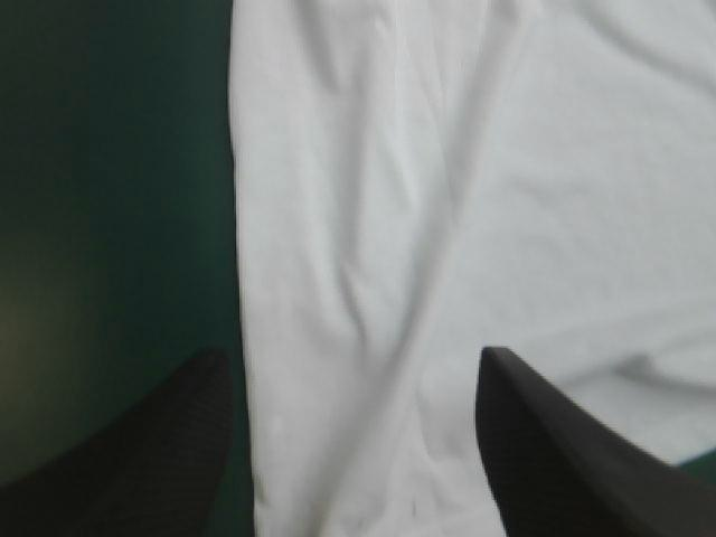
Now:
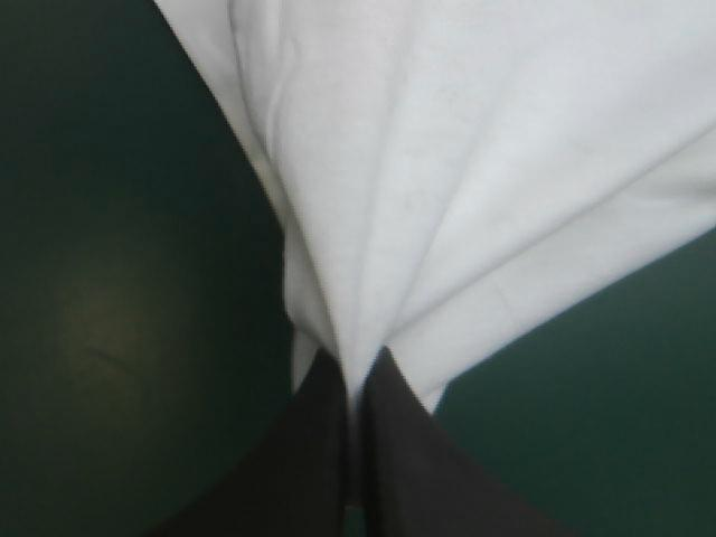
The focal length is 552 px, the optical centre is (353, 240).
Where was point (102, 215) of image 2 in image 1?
[110, 55]
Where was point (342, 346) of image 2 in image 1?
moved
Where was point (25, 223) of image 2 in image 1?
[48, 48]
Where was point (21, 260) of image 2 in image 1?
[39, 75]
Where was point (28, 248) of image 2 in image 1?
[46, 68]
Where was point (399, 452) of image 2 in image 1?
on the gripper
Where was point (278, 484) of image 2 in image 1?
on the gripper
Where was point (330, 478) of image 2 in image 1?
on the gripper
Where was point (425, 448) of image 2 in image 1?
on the gripper
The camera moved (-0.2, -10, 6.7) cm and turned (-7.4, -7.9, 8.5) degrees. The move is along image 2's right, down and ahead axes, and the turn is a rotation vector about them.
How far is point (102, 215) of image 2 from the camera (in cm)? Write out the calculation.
In image 1: (110, 55)
Lens distortion: small
Corrected for the turn = (110, 55) rotated by (7.4, 7.9, -8.5) degrees = (158, 17)
Parallax in y = 17 - 215 = -198 px
Pixels from centre = 17 - 240 = -223 px
Depth = (focal length · move down - pixels from centre · move ahead) / parallax = (552 · (-10) - (-223) · 6.7) / (-198) = (-5520 - (-1494.1)) / (-198) = -4025.9 / (-198) = 20.3 cm
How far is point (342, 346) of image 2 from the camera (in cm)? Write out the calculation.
In image 1: it moved, so can't triangulate
Estimated depth ≈ 11.4 cm
